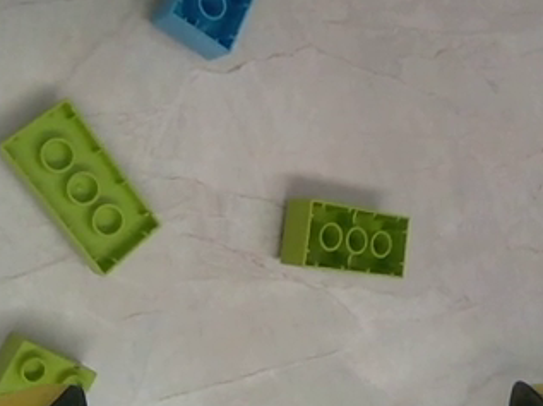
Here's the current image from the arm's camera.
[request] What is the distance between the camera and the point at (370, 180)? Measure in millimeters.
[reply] approx. 357 mm
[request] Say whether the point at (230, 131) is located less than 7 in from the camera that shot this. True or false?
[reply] false
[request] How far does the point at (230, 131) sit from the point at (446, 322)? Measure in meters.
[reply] approx. 0.177 m
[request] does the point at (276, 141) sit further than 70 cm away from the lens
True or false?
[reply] false
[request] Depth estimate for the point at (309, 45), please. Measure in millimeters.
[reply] approx. 334 mm
